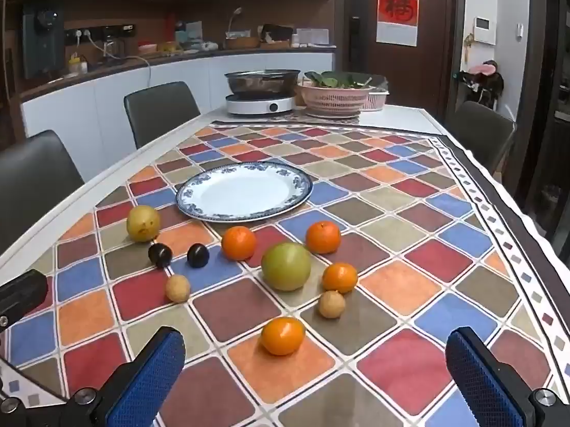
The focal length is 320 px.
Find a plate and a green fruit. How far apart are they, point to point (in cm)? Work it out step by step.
Plate: pixel (252, 190), depth: about 50.3 cm
Green fruit: pixel (286, 264), depth: about 29.1 cm
Offset in the image plane: about 12.5 cm
Depth offset = 50.3 - 29.1 = 21.2 cm
Total distance = sqrt(offset in the image plane^2 + depth offset^2) = sqrt(12.5^2 + 21.2^2) = 24.6 cm
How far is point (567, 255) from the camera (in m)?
1.238
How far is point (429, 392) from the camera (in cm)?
21.7
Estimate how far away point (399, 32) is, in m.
2.085
